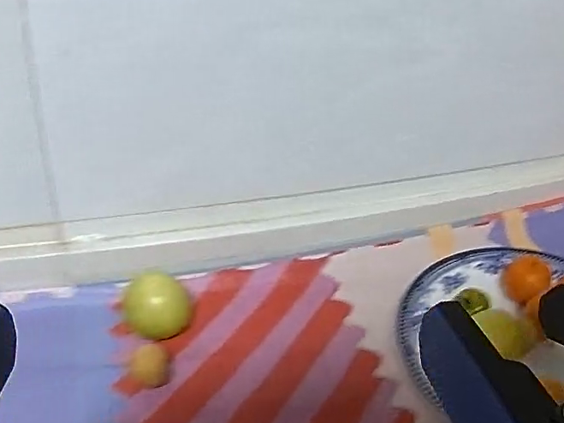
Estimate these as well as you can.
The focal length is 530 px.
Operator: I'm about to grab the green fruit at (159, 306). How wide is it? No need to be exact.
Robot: 5 cm
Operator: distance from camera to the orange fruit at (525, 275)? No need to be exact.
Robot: 35 cm
